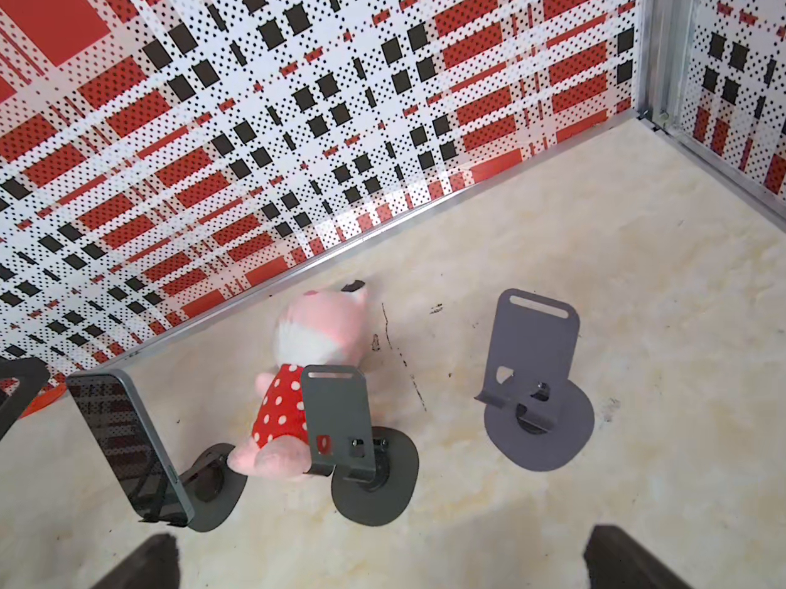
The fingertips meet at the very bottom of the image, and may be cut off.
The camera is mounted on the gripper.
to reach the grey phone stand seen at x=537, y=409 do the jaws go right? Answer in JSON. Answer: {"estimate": true}
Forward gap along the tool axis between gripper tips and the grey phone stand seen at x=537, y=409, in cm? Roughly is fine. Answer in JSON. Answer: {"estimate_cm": 18}
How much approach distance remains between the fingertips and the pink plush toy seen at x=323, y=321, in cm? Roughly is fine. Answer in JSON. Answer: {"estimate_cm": 29}
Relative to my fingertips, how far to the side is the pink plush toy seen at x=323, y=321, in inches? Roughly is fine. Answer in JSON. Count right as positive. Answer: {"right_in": -2}
